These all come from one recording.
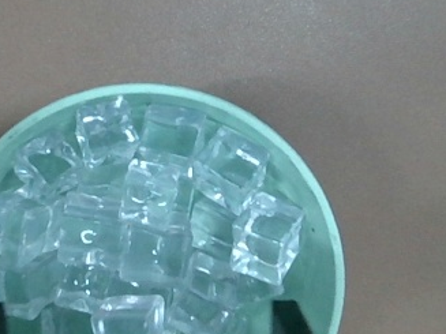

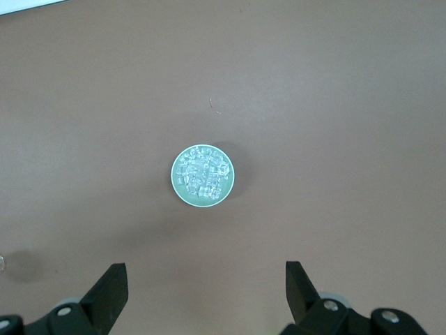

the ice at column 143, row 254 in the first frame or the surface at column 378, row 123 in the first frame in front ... The ice at column 143, row 254 in the first frame.
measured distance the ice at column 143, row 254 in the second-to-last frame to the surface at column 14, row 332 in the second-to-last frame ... 5.5cm.
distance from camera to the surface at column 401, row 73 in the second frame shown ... 59.3cm.
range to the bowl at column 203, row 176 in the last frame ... 58.8cm.
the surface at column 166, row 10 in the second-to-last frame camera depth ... 21.2cm.
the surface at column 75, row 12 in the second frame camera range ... 57.5cm.
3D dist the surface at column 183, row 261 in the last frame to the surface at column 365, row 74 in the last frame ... 60.0cm.
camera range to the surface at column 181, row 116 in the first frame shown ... 18.0cm.
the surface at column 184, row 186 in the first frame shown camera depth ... 19.0cm.
